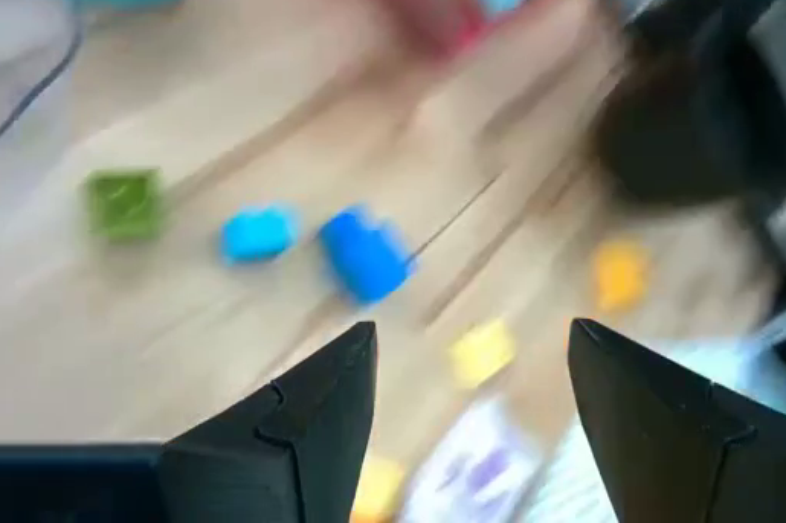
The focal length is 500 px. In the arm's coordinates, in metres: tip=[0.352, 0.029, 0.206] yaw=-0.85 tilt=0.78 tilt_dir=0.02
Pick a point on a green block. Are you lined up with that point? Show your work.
Green block: pixel (124, 203)
Where the gripper would land, going straight down: (252, 356)
Error right in the image ≈ -0.074 m
Error up in the image ≈ 0.075 m
Image right, in the arm's axes = (cos(yaw), sin(yaw)) = (cos(-0.85), sin(-0.85)) = (0.660, -0.751)
Image up, in the arm's axes = (-sin(yaw), cos(yaw)) = (0.751, 0.660)
Move = error right · image right + error up · image up = -0.074 · (0.660, -0.751) + 0.075 · (0.751, 0.660) = (0.007, 0.105) m
Goal = tip + move = (0.352, 0.029) + (0.007, 0.105) = (0.359, 0.134) m
Distance to move = √(0.007² + 0.105²) = 0.105 m
Lined up (within 0.02 m)? 0.105 ≥ 0.02, so no
